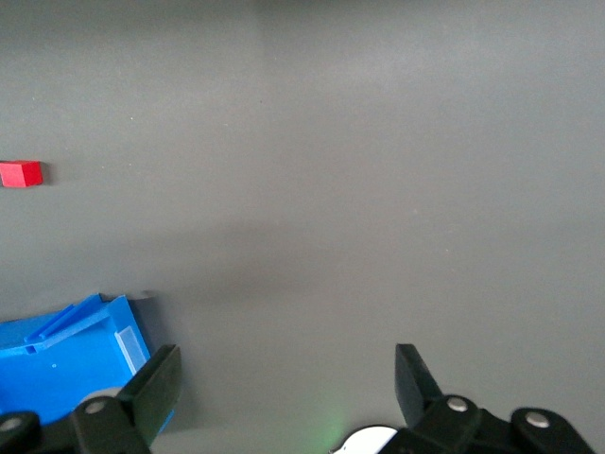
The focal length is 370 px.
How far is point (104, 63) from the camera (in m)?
0.53
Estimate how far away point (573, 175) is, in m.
0.55
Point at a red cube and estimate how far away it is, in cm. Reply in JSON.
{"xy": [17, 174], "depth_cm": 55.5}
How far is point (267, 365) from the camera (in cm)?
67.2
